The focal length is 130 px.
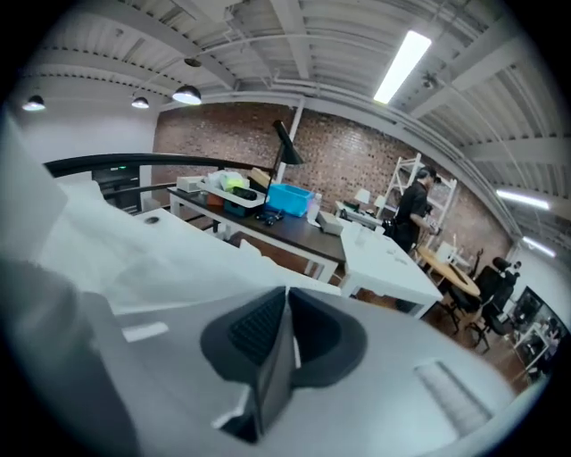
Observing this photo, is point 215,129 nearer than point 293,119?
No

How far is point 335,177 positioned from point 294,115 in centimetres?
152.1

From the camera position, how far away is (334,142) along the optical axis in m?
2.283

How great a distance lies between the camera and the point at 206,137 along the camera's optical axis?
9.691 feet

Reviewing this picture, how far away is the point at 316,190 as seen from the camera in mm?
2614

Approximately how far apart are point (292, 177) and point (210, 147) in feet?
7.875

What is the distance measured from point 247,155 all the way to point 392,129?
3.053 meters

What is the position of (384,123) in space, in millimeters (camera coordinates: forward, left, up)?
(1888, -1843, 1880)

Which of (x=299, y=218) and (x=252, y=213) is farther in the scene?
(x=299, y=218)

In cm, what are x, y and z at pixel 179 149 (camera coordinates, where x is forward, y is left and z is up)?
(330.2, 344.2, 232.0)

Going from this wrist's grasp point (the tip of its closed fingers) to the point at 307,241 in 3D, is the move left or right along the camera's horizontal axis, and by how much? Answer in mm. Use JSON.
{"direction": "right", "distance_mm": 102}

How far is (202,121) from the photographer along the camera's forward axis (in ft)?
9.392

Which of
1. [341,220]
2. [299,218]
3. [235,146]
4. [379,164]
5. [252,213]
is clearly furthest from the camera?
[235,146]

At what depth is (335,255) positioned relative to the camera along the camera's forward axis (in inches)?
22.70

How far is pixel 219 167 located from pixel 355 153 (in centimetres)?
234.5

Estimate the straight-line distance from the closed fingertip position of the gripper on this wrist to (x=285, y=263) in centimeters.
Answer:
162.6

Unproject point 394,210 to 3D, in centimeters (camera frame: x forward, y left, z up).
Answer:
(192.2, -181.7, 20.1)

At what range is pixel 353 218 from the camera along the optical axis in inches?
70.20

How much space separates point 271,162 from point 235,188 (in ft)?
7.524

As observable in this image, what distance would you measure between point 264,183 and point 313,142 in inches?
77.56

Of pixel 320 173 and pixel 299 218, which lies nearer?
pixel 299 218

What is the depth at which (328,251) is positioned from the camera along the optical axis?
59.9 cm

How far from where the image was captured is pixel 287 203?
2.985 ft

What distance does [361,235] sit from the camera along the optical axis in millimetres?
724

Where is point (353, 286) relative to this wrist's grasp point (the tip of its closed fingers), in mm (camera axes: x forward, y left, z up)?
(396, -286, -217)

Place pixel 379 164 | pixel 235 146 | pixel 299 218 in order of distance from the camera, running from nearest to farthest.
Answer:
pixel 299 218 < pixel 379 164 < pixel 235 146

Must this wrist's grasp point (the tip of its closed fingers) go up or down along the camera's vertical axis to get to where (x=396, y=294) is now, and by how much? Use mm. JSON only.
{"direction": "down", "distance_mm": 273}
